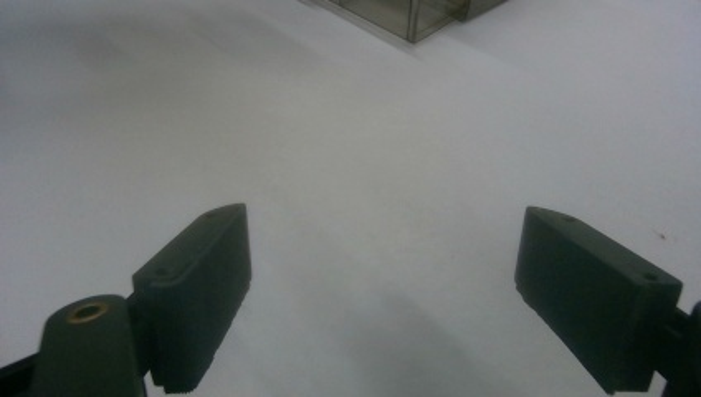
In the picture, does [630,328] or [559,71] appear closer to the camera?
[630,328]

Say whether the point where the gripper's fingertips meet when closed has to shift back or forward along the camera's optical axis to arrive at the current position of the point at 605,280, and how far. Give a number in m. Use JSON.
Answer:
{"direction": "back", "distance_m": 0.044}

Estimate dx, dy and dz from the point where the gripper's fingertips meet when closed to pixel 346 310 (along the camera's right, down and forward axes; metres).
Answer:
(-0.010, 0.037, 0.029)

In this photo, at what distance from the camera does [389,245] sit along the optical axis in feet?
0.52

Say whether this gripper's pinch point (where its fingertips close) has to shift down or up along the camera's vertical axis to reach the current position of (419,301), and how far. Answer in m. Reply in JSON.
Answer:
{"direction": "down", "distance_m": 0.035}

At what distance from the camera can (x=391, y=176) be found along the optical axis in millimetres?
183

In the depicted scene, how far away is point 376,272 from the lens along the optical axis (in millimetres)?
151

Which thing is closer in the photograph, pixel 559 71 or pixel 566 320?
pixel 566 320

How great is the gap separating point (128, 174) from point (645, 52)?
346 millimetres

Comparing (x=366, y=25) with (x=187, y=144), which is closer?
(x=187, y=144)

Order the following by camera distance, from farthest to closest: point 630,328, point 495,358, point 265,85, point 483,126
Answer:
point 265,85 → point 483,126 → point 495,358 → point 630,328

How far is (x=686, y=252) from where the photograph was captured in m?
0.16

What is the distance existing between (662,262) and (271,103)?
21.1 cm

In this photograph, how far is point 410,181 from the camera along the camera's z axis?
181 mm

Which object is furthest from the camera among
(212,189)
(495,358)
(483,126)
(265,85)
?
(265,85)

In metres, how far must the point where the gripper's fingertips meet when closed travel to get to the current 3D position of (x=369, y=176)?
0.07

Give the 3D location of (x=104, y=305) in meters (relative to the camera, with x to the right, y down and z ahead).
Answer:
(-0.042, 0.018, 0.061)

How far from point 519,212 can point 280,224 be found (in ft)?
0.37

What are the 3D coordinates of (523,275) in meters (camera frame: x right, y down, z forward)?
(0.045, 0.020, 0.093)

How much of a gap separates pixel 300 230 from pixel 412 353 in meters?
0.07

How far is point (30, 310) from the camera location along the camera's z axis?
0.458ft

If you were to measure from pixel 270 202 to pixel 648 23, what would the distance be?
0.33 meters

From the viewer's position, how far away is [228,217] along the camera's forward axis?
84 millimetres

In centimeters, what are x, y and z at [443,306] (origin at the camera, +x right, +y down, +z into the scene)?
(3.7, 4.3, 14.2)

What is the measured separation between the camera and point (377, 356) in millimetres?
131

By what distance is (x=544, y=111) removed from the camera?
0.706 feet
